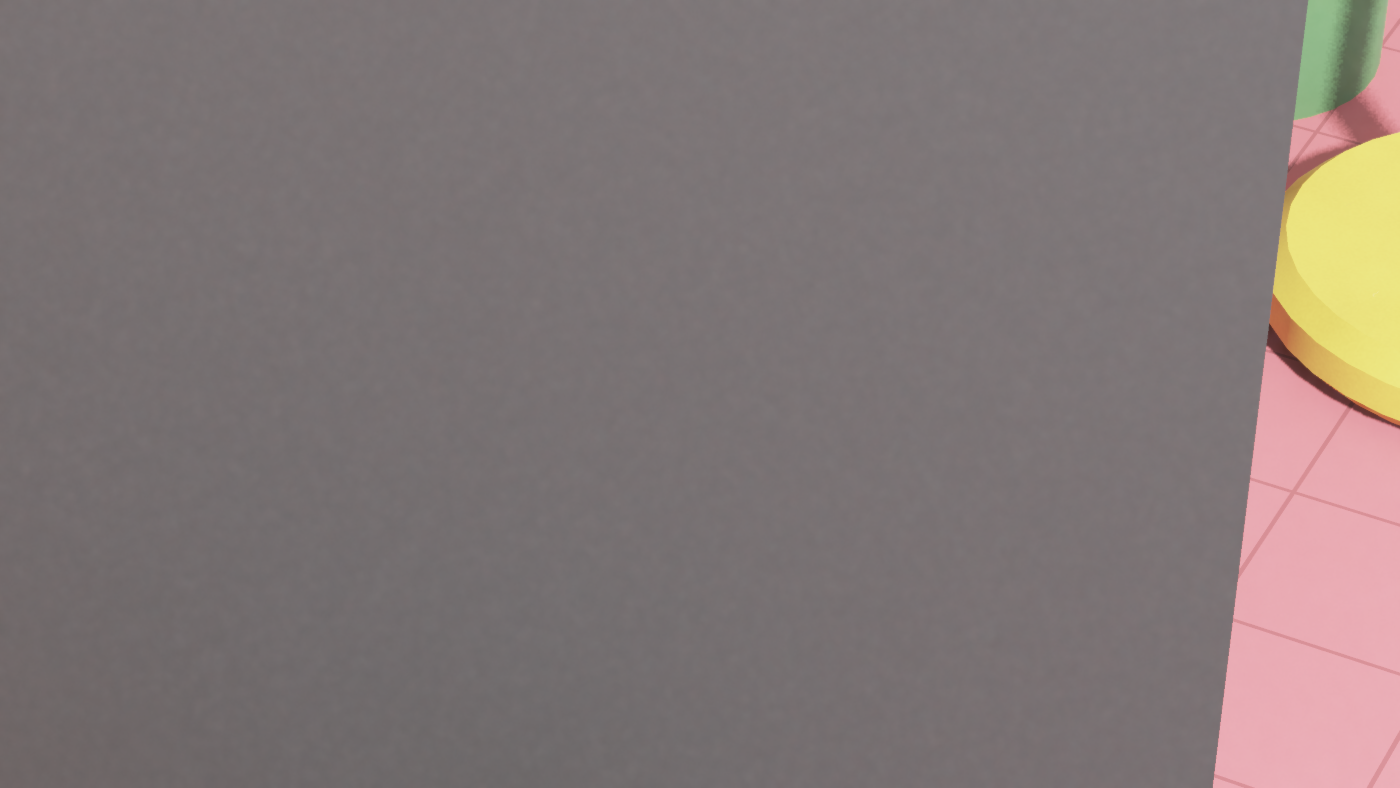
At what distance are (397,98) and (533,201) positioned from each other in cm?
2.3

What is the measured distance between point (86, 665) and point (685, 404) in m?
0.102

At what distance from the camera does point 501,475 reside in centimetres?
53.1

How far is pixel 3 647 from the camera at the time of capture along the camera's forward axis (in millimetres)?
556

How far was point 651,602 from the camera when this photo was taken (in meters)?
0.543

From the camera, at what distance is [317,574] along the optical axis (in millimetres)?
544

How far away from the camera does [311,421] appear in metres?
0.528

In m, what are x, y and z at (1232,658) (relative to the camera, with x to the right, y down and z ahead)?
(0.104, 0.052, 0.741)

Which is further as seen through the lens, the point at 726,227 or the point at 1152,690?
the point at 1152,690

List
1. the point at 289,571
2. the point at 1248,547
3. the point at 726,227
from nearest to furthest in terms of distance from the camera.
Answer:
the point at 726,227, the point at 289,571, the point at 1248,547

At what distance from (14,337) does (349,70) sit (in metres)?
0.066

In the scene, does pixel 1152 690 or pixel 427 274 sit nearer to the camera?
pixel 427 274

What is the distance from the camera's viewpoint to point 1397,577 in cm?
76.2

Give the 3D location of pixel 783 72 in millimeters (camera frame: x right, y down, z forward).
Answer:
(11, -41, 490)

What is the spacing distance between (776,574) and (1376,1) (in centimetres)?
40.7

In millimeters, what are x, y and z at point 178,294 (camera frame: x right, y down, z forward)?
(-71, -14, 516)

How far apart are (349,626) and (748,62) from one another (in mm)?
112

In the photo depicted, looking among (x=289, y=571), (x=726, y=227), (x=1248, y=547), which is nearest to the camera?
(x=726, y=227)

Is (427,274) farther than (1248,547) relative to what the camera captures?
No

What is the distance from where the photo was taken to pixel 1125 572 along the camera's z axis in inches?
21.07

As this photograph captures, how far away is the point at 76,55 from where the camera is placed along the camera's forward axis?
1.624 ft

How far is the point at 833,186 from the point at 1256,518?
0.298 metres

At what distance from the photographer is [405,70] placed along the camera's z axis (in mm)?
493
